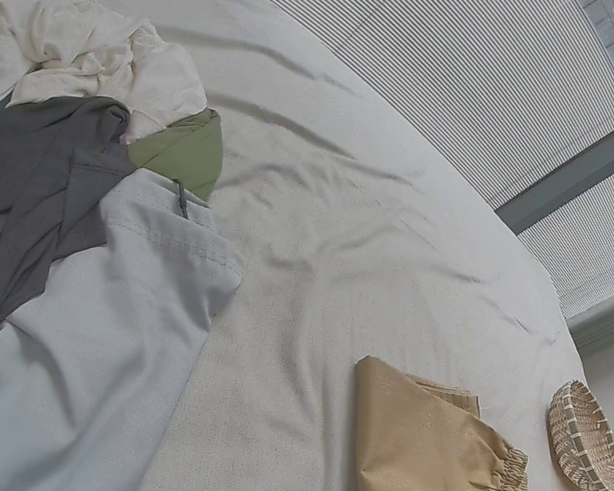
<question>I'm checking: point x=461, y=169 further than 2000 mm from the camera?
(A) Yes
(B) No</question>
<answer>(B)</answer>
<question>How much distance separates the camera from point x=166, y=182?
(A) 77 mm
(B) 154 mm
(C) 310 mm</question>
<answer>(C)</answer>
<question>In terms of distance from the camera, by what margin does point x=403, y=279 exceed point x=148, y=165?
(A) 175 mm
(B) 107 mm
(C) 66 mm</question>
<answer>(A)</answer>
